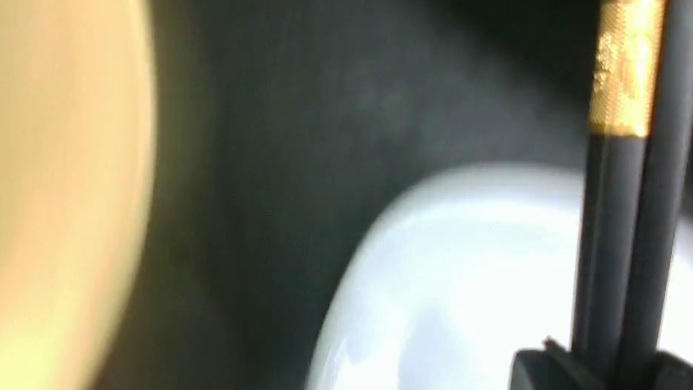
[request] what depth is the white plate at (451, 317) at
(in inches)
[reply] About 8.9 in.
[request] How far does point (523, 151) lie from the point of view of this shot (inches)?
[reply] About 9.2 in.
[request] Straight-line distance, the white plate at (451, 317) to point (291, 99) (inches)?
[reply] About 3.6 in.
